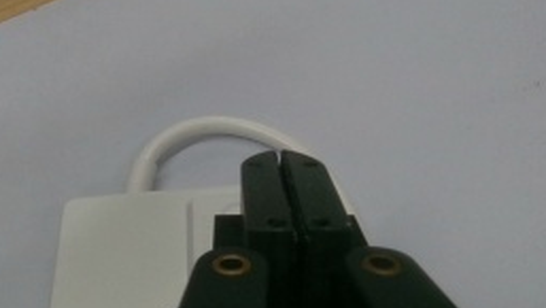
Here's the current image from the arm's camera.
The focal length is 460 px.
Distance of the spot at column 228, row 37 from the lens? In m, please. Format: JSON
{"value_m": 0.224}
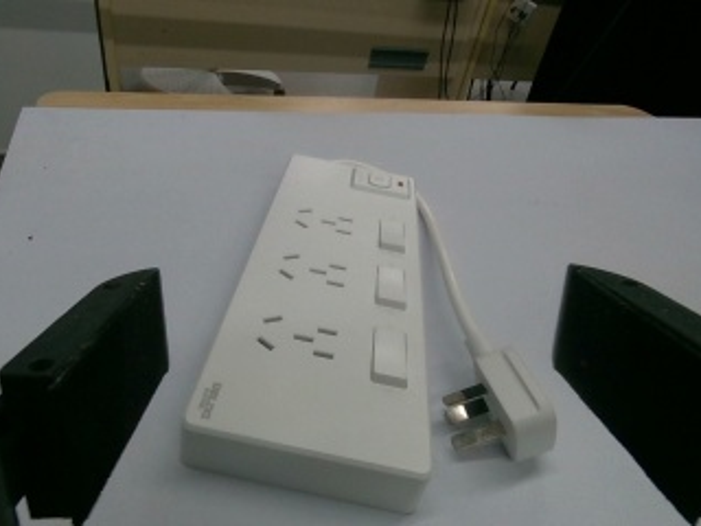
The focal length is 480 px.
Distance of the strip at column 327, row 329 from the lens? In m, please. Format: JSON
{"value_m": 0.202}
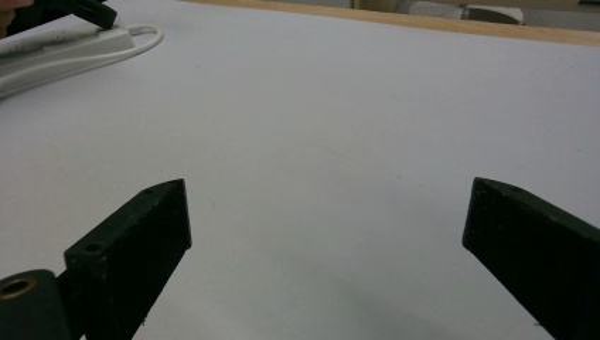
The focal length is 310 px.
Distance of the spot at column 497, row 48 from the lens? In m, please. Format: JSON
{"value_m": 0.299}
